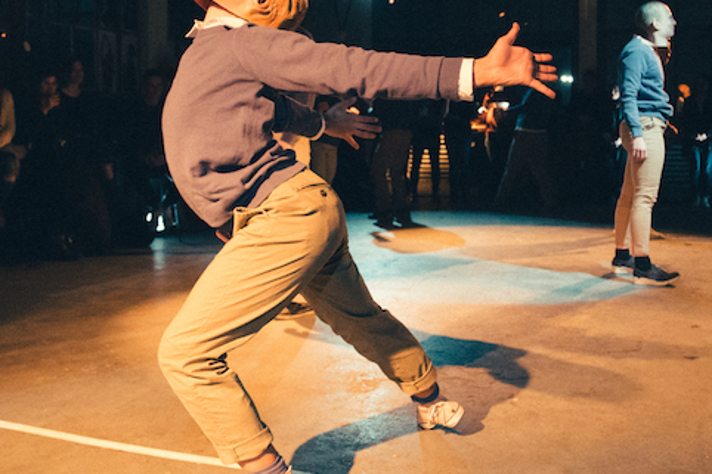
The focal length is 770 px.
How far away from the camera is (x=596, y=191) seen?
432 inches

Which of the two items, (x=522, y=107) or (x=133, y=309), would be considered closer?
(x=133, y=309)

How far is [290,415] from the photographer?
2894mm

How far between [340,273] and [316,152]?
3176 millimetres

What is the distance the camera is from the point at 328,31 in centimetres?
1798

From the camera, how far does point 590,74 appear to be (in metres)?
10.9

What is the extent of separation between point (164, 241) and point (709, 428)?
5.64 metres

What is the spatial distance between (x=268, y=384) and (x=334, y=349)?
0.59 metres

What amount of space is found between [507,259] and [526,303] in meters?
1.51

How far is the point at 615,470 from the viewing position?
7.87 feet

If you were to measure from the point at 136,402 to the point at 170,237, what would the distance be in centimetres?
482

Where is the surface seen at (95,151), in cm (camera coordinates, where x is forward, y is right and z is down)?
(664, -226, -75)

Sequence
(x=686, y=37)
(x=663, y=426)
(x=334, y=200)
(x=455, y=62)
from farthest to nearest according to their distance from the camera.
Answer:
(x=686, y=37) > (x=663, y=426) > (x=334, y=200) > (x=455, y=62)

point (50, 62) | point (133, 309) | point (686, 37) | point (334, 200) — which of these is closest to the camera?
point (334, 200)

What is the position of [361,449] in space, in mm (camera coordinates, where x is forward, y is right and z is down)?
(2579, 16, 690)

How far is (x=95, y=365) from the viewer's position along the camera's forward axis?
3518 millimetres

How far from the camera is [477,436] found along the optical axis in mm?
2676

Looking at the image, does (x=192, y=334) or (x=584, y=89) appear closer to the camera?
(x=192, y=334)

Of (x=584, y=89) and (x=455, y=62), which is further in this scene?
(x=584, y=89)

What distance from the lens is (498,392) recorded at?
10.2 ft

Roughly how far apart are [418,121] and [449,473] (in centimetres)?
876

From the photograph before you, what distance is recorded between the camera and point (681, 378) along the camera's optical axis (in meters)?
3.25

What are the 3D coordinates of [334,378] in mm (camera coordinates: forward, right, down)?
(3319, -92, 596)
